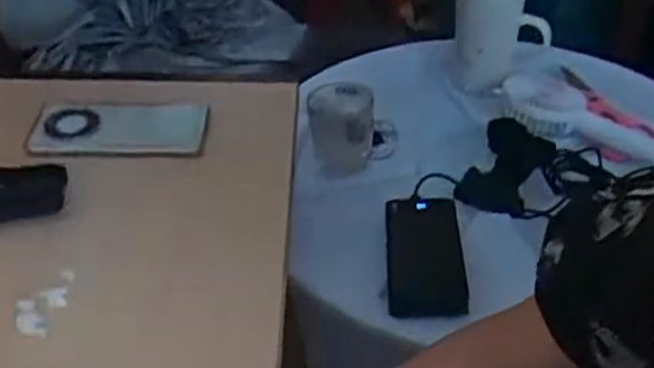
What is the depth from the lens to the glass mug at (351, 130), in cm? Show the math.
Edges: (319, 86), (364, 168)
Actual span across the line of sight ≈ 10.9 cm
Apparent span = sqrt((364 - 319)^2 + (168 - 86)^2) = 94 px
Focal length ≈ 750 px
Depth = focal length * actual span / apparent span = 750 * 10.9 / 94 = 87.0 cm
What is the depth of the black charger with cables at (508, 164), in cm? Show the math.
Edges: (522, 125), (478, 209)
Actual span across the line of sight ≈ 10.9 cm
Apparent span = sqrt((522 - 478)^2 + (209 - 125)^2) = 95 px
Depth = focal length * actual span / apparent span = 750 * 10.9 / 95 = 86.1 cm
